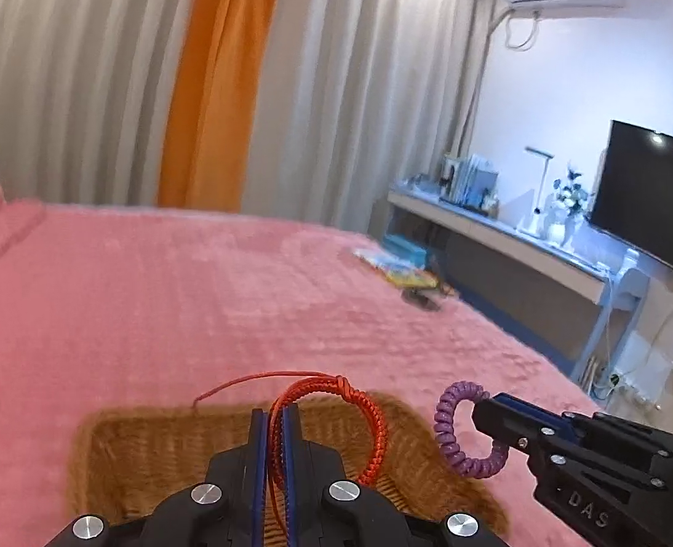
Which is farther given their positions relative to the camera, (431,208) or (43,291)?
(431,208)

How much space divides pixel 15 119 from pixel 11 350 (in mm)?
1659

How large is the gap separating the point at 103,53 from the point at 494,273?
7.401 feet

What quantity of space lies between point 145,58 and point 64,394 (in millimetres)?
1702

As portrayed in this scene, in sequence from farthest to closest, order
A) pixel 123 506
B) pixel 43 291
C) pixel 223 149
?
pixel 223 149, pixel 43 291, pixel 123 506

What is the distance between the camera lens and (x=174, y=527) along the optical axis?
0.056 m

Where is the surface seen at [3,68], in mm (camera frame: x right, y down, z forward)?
(-1502, -1094, 1082)

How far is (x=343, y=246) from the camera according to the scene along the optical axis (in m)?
1.214

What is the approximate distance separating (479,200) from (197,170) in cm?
157.9

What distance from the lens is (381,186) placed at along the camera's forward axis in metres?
2.186

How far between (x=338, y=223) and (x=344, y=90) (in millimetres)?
769

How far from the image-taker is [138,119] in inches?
58.90

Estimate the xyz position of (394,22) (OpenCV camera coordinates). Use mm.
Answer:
(395, -1484, 1864)

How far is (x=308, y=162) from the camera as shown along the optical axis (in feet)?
6.580

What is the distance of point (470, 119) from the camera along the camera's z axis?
2.272m

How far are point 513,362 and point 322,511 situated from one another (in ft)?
2.289

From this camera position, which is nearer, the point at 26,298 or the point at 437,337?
the point at 26,298

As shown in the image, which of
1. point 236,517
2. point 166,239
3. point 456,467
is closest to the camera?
point 236,517

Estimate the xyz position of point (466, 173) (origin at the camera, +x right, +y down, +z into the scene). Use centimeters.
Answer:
(78.0, -60.1, 211.2)

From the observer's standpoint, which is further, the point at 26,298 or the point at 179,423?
the point at 26,298

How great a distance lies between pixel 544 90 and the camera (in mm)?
1780

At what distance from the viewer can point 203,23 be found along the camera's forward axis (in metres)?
1.470

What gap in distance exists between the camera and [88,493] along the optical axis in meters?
0.161
